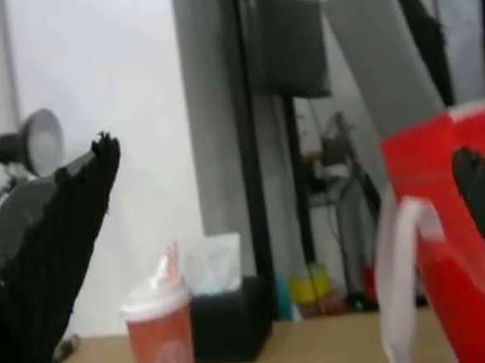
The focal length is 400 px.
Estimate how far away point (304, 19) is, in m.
1.36
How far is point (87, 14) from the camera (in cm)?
102.4
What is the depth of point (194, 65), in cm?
99.1
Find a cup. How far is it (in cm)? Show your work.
Position in the image: (157, 311)
Edges: (132, 348), (192, 344)
Apparent size = sqrt((192 - 132)^2 + (348 - 344)^2) = 60 px
True size: about 7.0 cm
Depth = focal length * true size / apparent size = 400 * 7.0 / 60 = 46.7 cm
